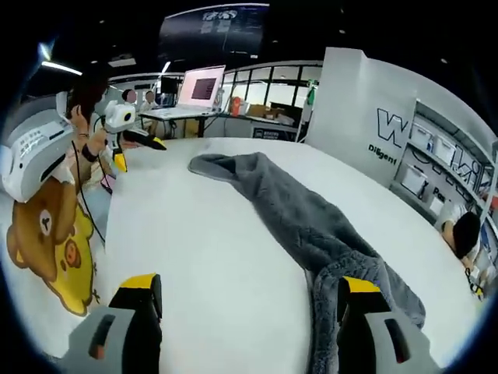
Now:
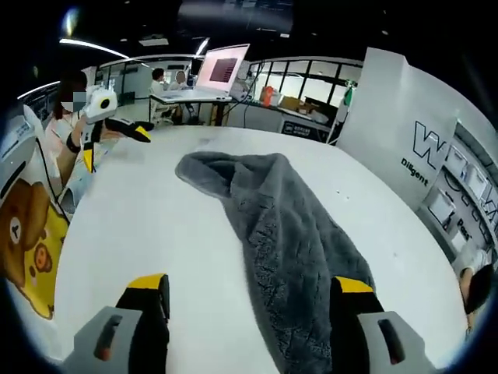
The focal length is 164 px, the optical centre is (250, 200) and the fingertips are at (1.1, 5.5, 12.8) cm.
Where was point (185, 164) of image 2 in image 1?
[197, 163]
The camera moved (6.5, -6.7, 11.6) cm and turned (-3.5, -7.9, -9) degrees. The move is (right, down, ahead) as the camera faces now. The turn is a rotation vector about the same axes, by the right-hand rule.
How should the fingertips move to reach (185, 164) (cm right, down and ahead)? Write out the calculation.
In image 1: (197, 163)
Lens distortion: small
Corrected for the turn = (197, 163) rotated by (3.5, 7.9, 9) degrees = (227, 148)
Disparity in x = 227 - 185 = 42 px
Pixels from centre = 227 - 250 = -23 px
Depth = (focal length * move right - pixels from centre * move ahead) / disparity = (164 * 6.5 - (-23) * 11.6) / 42 = (1066 - (-266.8)) / 42 = 1332.8 / 42 = 31.7 cm
Right of the camera ≈ -13.4 cm
Down from the camera ≈ -7.6 cm
Offset = (right, down, depth) - fingertips = (-13.4, -7.6, 31.7) - (1.1, 5.5, 12.8) = (-14.5, -13.1, 18.9) cm
Between the fingers? no
